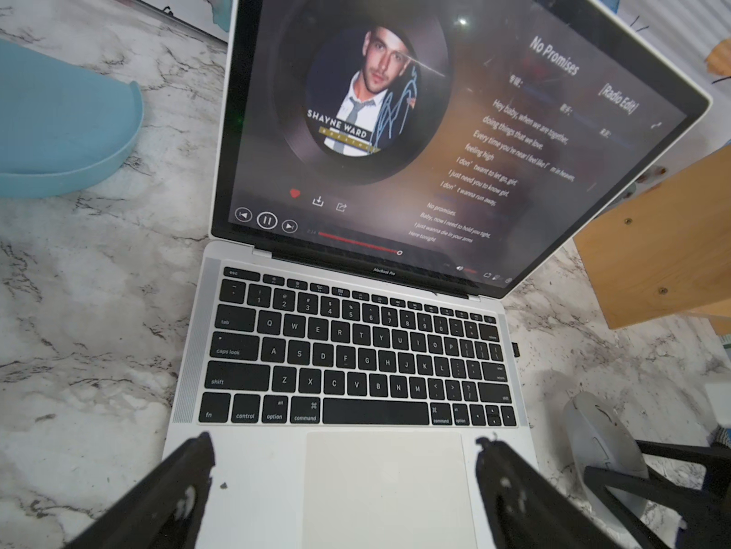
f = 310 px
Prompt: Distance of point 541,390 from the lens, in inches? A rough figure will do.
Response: Approximately 14 inches

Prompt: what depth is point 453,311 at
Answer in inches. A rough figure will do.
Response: Approximately 12 inches

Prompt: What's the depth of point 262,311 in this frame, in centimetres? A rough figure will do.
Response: Approximately 22 centimetres

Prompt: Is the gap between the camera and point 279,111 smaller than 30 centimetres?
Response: Yes

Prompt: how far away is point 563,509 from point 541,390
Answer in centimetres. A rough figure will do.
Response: Approximately 32 centimetres

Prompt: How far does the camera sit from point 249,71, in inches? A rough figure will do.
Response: Approximately 6 inches

